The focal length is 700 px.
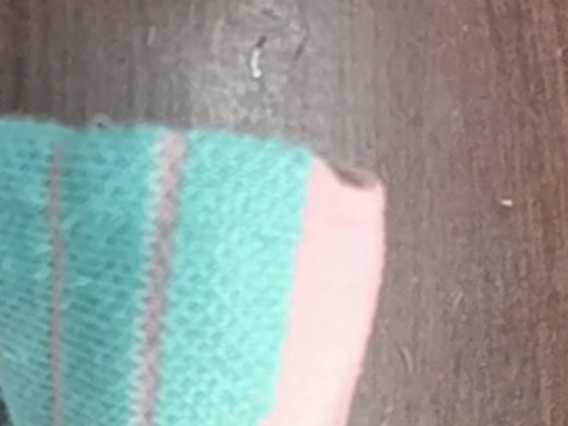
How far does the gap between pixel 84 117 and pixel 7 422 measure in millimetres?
51

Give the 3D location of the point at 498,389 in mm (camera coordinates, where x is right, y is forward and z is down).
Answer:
(50, 155, 41)

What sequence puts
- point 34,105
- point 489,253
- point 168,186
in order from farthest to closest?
1. point 489,253
2. point 34,105
3. point 168,186

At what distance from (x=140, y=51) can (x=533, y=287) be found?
104 mm

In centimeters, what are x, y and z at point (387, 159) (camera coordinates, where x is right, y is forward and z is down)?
(2.1, 14.1, -1.1)

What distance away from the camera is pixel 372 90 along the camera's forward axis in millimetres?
139

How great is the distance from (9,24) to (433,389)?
11.1 cm

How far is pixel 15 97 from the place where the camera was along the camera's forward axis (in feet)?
0.36

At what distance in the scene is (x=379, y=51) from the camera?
0.460 feet

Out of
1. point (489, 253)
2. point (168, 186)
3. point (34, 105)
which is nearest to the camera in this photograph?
point (168, 186)

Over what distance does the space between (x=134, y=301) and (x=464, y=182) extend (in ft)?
0.32

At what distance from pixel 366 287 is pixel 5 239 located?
42 millimetres

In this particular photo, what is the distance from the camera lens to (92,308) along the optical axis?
0.07m

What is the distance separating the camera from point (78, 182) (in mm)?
71

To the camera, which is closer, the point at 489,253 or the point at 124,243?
the point at 124,243

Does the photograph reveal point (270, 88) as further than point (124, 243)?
Yes

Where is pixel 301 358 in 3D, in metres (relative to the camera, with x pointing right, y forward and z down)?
(0.002, 0.076, 0.016)

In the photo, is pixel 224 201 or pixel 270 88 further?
pixel 270 88

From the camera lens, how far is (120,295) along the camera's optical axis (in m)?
0.07

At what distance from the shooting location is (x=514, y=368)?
158 millimetres

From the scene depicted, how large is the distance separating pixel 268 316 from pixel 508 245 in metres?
0.10

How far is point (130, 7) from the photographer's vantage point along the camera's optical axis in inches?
4.60

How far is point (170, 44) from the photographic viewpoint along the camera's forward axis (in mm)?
120
